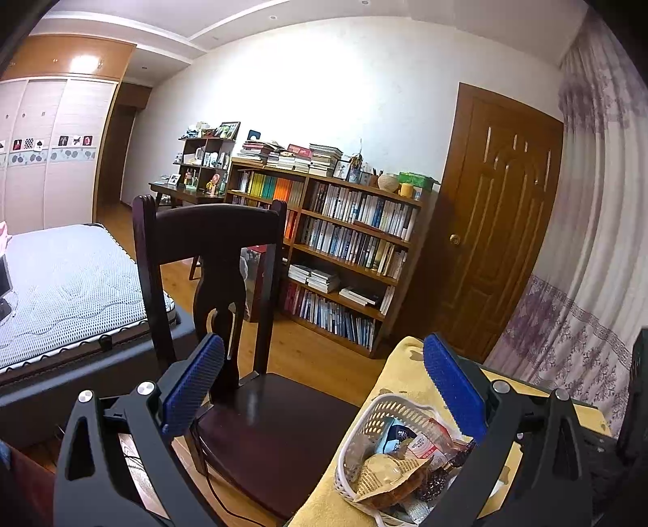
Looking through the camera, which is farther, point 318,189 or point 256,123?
point 256,123

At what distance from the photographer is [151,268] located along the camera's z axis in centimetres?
33.8

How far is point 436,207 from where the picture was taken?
1526 mm

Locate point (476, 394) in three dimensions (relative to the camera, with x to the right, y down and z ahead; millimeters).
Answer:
(50, 42, 62)

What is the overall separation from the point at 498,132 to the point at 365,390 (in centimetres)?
193.0

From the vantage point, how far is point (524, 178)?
1192mm

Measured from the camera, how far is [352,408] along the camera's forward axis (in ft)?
2.19

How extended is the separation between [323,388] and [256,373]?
0.72m

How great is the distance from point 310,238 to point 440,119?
51.53 inches

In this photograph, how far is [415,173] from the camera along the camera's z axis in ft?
4.61

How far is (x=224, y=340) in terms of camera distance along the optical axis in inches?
22.21

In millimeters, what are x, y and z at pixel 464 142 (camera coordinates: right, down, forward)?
(975, -835, 1343)

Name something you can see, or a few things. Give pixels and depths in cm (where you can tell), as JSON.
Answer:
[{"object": "brown bread packet", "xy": [389, 474], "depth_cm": 14.9}, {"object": "dark wooden chair", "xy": [243, 304], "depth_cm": 59.8}, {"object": "white plastic basket", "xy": [389, 401], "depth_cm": 26.9}, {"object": "bed", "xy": [61, 284]}, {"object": "red-and-white packet", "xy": [425, 446]}, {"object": "curtain", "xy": [587, 243]}]

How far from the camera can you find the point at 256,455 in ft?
1.45

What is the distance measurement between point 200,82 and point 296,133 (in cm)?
214.5

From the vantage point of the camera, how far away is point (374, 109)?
5.209ft

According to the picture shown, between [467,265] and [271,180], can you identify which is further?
[271,180]

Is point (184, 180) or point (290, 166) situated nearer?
point (290, 166)
